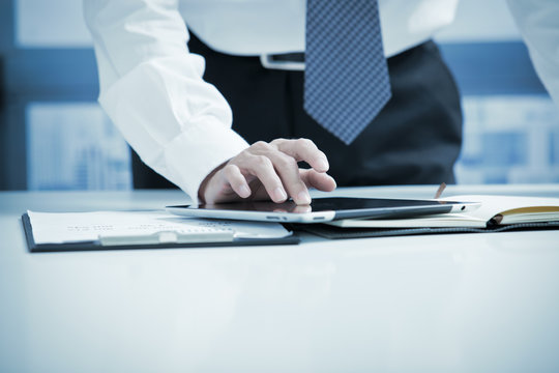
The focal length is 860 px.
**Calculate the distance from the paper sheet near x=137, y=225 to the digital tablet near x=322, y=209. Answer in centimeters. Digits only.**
15.0

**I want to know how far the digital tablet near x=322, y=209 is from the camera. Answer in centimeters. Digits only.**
67.3

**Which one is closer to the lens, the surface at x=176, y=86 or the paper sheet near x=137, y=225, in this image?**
paper sheet near x=137, y=225

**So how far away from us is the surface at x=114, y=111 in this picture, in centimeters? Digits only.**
102.2

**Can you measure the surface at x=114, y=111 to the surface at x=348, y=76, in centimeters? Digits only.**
28.2

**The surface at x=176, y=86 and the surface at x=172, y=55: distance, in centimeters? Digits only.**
5.0

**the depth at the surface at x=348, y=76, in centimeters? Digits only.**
102.7

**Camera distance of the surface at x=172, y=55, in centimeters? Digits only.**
99.4

